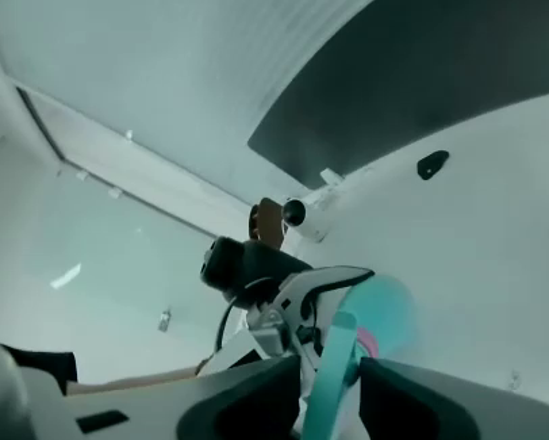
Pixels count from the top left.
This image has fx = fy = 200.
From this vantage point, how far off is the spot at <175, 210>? Roughly 1.467 metres
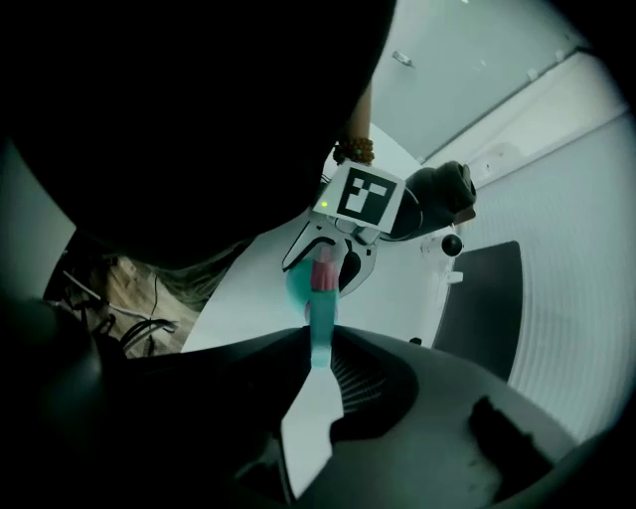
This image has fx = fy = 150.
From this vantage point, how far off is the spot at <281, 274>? Roughly 0.271 metres
